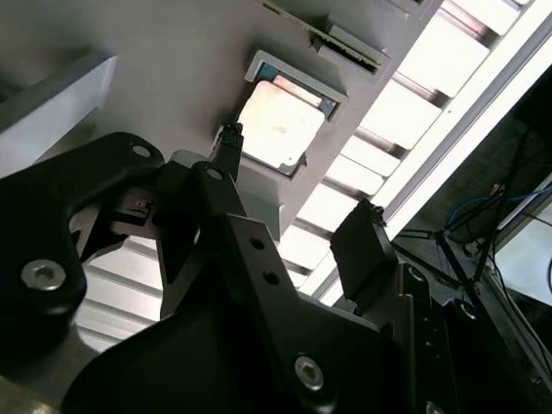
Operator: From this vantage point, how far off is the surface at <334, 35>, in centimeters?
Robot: 18.5cm
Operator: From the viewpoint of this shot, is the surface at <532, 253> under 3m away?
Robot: yes
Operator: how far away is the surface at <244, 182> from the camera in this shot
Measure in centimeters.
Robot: 25.7cm
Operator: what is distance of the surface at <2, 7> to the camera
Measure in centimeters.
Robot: 19.8cm
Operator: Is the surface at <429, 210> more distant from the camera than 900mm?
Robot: yes
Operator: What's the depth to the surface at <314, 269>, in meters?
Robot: 0.314m
